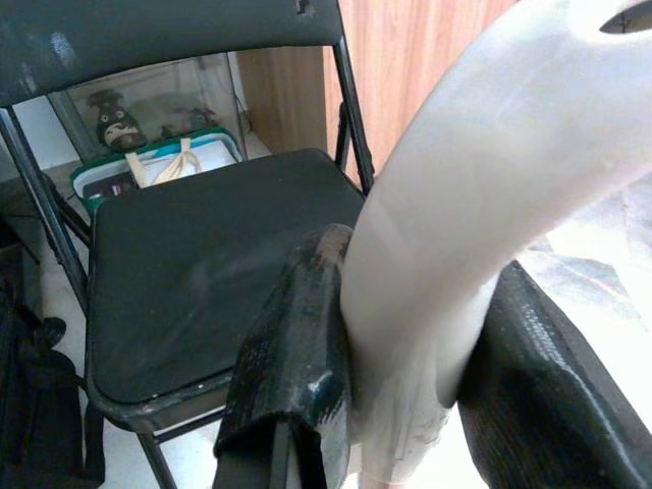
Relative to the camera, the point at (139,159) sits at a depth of 1.034 meters.
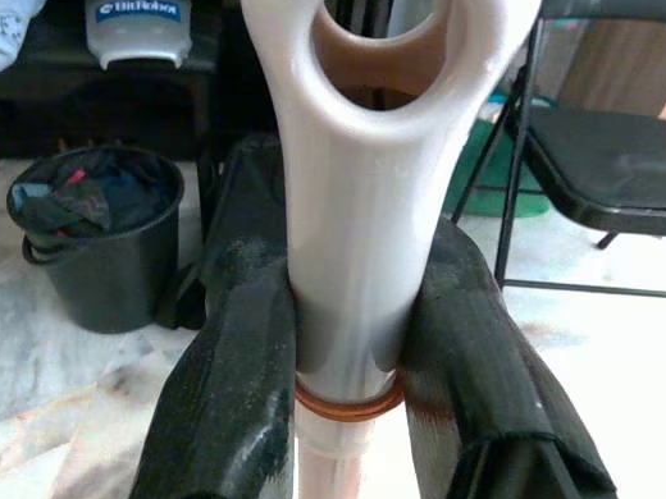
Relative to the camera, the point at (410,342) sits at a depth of 0.085 meters.
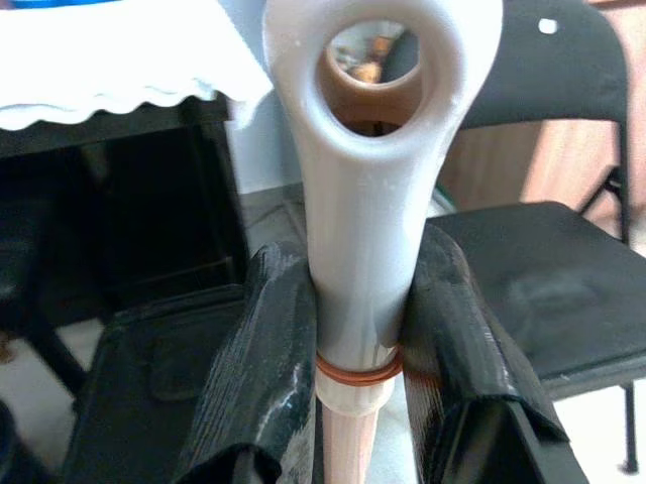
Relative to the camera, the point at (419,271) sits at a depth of 0.081 meters.
